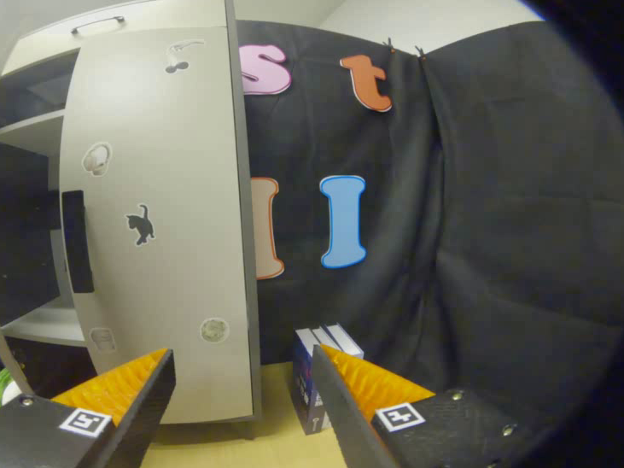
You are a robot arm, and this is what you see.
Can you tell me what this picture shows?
A gripper with two open fingers faces a pale cabinet decorated with stickers, beside a dark curtain with colourful letter cutouts and a box standing below them.
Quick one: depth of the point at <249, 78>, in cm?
about 70.1 cm
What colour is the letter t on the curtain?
Orange
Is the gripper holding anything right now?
No, nothing
